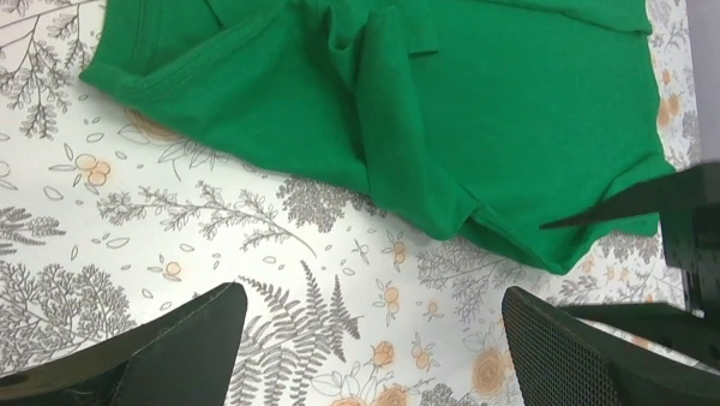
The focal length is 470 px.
### How far is the green t-shirt at pixel <468, 85> from the end effector fingertips?
(A) 0.55 meters
(B) 0.31 meters
(C) 0.96 meters
B

